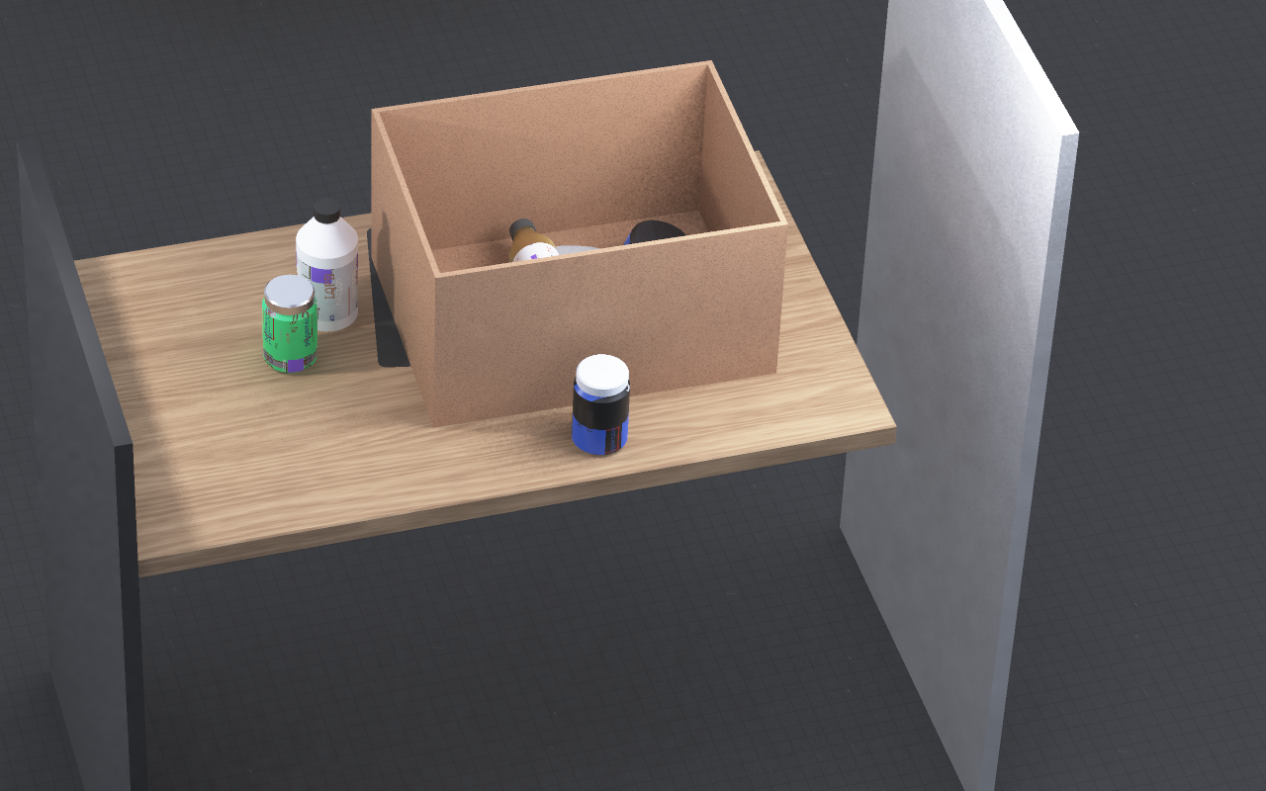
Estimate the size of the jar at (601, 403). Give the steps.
Physical size ≈ 11.3 cm
Opposite edges: (599, 454), (603, 354)
Size in the image = sqrt((603 - 599)^2 + (454 - 354)^2) = 100 px
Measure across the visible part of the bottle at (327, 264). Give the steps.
Physical size ≈ 6.8 cm
Opposite edges: (297, 264), (357, 264)
Size in the image = 357 - 297 = 60 px
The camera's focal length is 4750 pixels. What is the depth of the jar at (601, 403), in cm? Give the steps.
Distance = focal length * physical size / size in the image = 4750 * 11.3 / 100 = 536.8 cm
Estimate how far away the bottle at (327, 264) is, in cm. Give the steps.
Distance = focal length * physical size / size in the image = 4750 * 6.8 / 60 = 538.3 cm
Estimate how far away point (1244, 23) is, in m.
7.001
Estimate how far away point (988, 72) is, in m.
5.286
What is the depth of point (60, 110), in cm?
674.4
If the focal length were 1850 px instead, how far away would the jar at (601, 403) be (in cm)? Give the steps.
Distance = focal length * physical size / size in the image = 1850 * 11.3 / 100 = 209.1 cm
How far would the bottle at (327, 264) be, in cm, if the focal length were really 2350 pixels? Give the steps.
Distance = focal length * physical size / size in the image = 2350 * 6.8 / 60 = 266.3 cm
